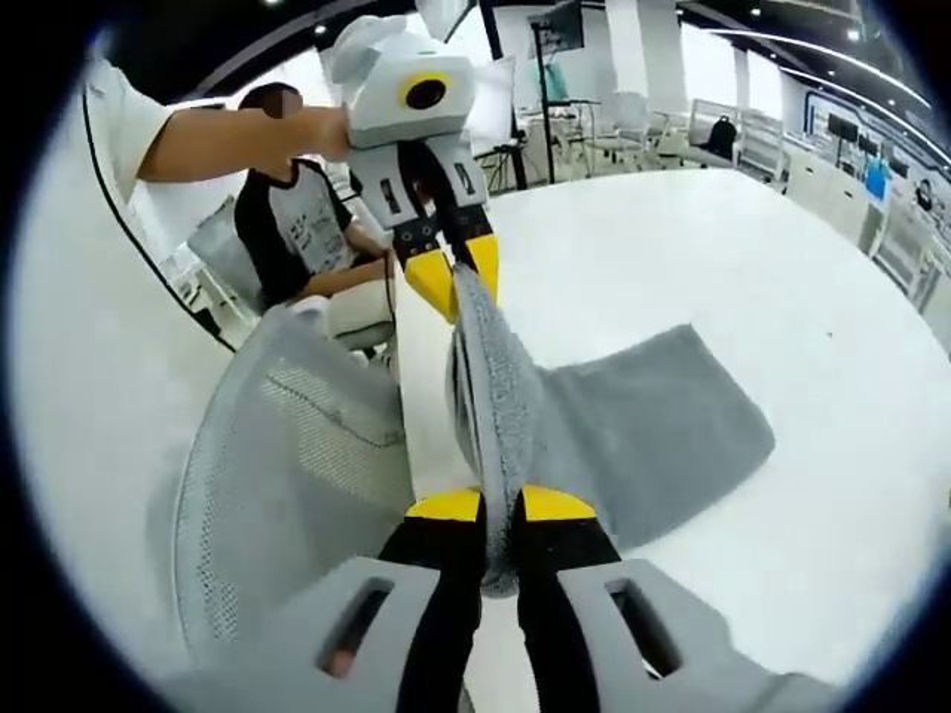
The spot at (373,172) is 239 mm above the table.
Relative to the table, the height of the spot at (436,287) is 174 mm.
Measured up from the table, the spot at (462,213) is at 197 mm.
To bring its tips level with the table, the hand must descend 141 mm.
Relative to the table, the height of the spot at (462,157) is 227 mm.
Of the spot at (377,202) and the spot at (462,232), the spot at (462,232) is lower.
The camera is 272 mm above the table.
